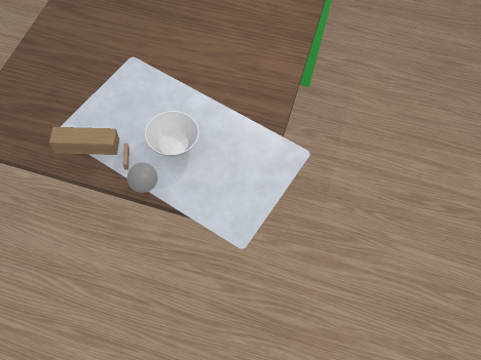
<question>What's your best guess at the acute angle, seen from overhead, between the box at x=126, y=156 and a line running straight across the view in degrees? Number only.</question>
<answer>86</answer>
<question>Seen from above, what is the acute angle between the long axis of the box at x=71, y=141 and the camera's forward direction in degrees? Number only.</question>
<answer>86</answer>
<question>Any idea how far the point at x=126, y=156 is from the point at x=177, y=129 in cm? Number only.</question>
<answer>15.1</answer>
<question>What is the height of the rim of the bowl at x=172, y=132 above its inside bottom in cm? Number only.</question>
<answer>4.7</answer>
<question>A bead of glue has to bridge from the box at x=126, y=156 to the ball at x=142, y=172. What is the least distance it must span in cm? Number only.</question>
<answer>2.5</answer>
